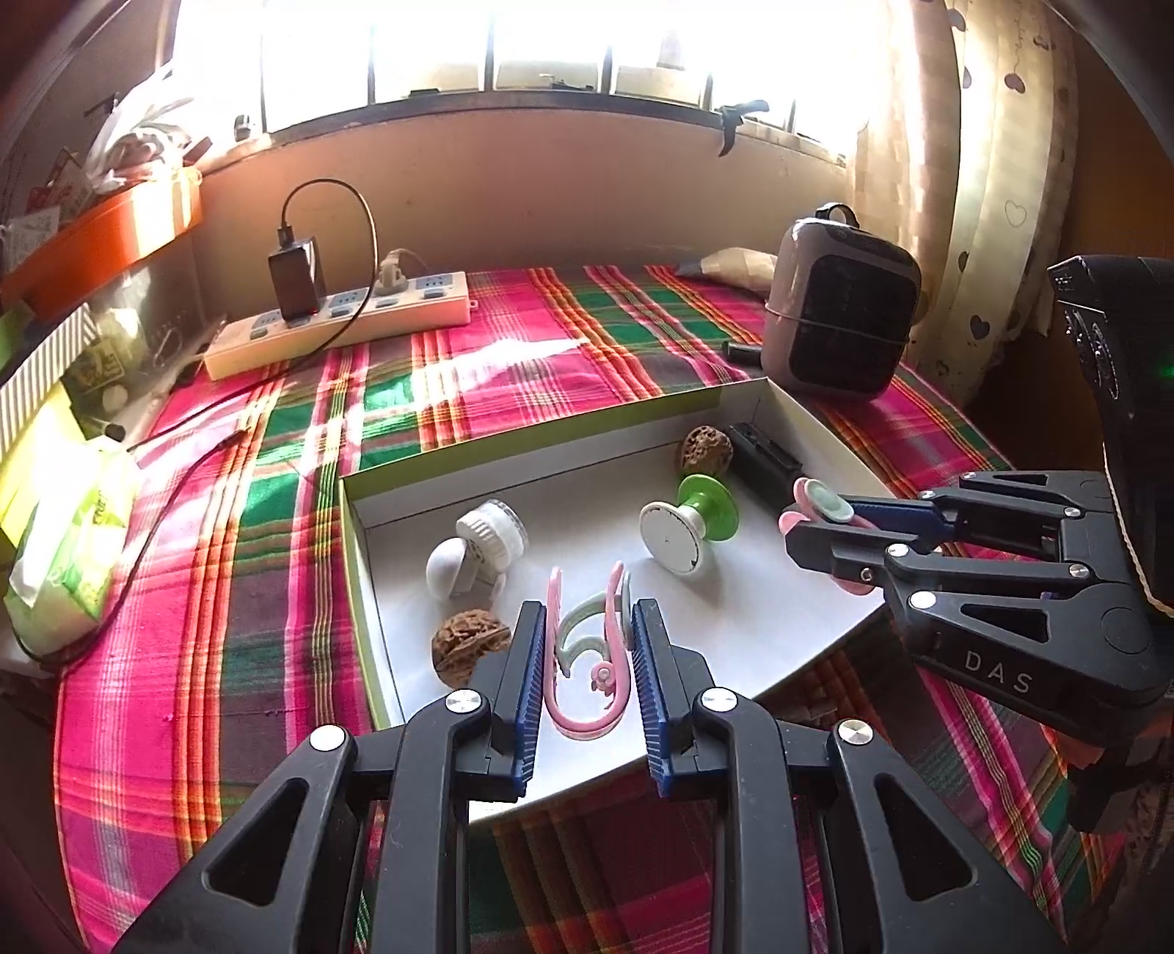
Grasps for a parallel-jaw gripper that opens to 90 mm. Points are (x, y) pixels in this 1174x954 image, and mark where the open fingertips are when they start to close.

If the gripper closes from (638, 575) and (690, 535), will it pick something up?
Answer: Yes

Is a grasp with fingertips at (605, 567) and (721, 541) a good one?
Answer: No

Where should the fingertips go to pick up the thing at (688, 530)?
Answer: [[621, 515], [714, 595]]

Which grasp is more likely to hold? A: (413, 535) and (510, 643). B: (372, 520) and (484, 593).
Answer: A

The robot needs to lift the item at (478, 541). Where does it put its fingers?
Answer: [[424, 530], [544, 614]]

